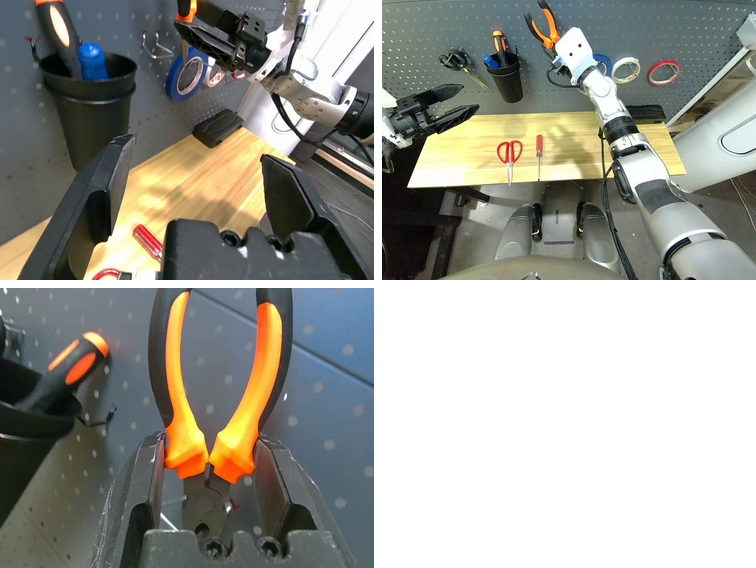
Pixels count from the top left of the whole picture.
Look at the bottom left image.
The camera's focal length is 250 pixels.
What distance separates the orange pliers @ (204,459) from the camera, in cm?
12.7 cm, roughly.

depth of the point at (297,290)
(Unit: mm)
I'd say 149 mm.

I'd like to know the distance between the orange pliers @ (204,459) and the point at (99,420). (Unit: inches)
I get 5.4 in.

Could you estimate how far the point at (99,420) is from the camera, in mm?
I'd say 231 mm.

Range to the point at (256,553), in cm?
About 6.5 cm.

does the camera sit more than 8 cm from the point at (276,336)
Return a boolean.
true

